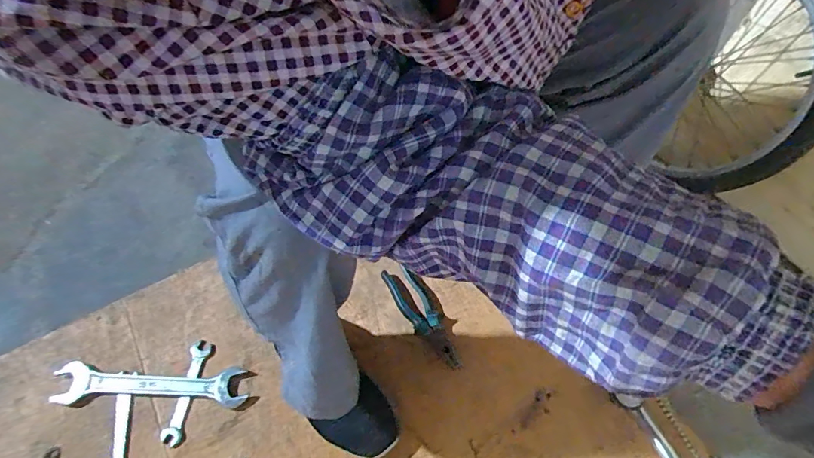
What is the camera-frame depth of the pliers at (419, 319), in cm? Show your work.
Edges: (395, 275), (455, 368)
Real size across the line of sight ≈ 18.3 cm
Size in the image = √((455 − 395)² + (368 − 275)²) = 111 px
Focal length ≈ 430 px
Distance from the camera = focal length × real size / size in the image = 430 × 18.3 / 111 = 70.9 cm
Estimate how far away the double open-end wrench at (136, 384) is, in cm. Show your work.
Edges: (52, 395), (248, 398)
Real size across the line of sight ≈ 30.0 cm
Size in the image = √((248 − 52)² + (398 − 395)²) = 196 px
Distance from the camera = focal length × real size / size in the image = 430 × 30.0 / 196 = 65.8 cm
